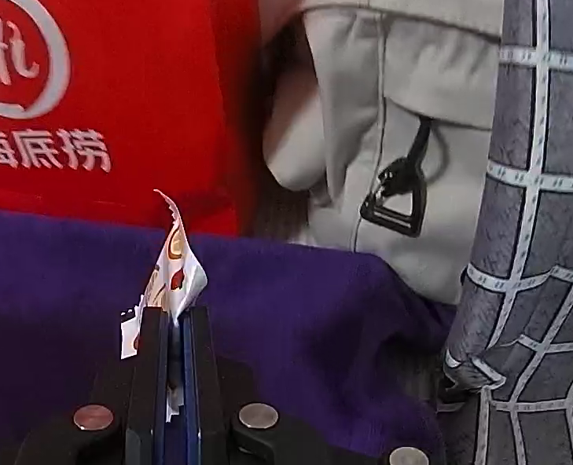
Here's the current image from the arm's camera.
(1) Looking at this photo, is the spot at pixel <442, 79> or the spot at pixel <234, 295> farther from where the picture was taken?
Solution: I'd go with the spot at pixel <234, 295>.
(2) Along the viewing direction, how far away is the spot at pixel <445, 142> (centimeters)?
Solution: Close to 22.4cm.
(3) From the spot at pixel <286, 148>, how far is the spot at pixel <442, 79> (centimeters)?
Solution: The distance is about 9.8cm.
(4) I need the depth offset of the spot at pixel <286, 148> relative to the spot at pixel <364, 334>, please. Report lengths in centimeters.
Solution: by 3.7cm
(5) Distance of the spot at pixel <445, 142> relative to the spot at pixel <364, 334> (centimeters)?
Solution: Best guess: 9.9cm.
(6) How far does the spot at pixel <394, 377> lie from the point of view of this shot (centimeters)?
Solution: I'd say 21.6cm.
